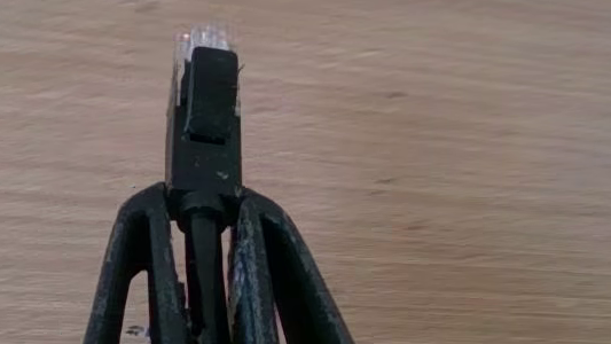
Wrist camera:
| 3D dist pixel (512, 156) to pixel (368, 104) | 0.038 meters. |
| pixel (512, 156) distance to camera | 0.198 meters. |
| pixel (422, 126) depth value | 0.191 meters. |
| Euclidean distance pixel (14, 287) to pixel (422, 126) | 0.105 meters. |
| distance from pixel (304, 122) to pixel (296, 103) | 0.005 meters. |
